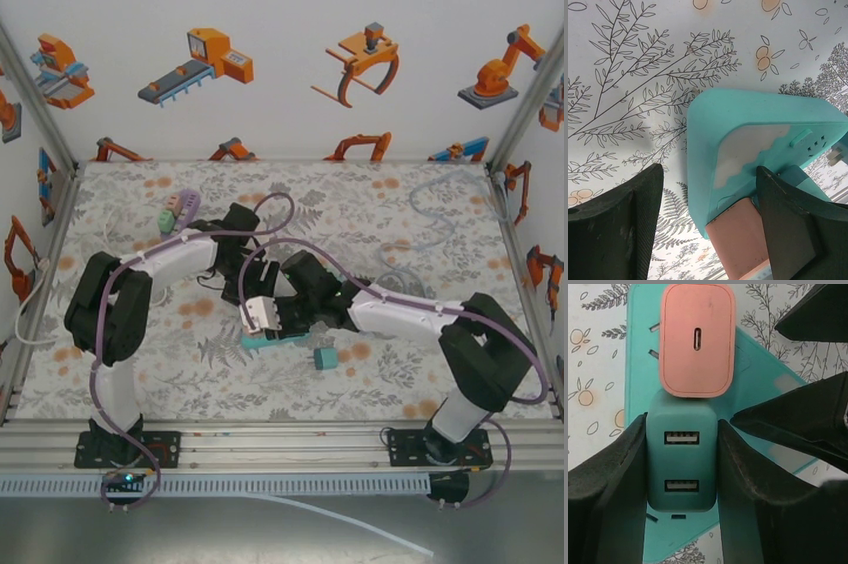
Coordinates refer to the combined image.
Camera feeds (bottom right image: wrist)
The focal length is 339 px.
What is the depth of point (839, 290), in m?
0.159
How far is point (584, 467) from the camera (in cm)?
8.8
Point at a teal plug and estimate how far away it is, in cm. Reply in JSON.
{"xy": [681, 473], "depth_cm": 11.7}
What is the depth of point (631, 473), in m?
0.084
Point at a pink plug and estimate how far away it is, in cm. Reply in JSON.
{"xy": [696, 340], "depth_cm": 12.2}
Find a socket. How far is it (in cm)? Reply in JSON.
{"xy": [639, 378], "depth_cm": 16.0}
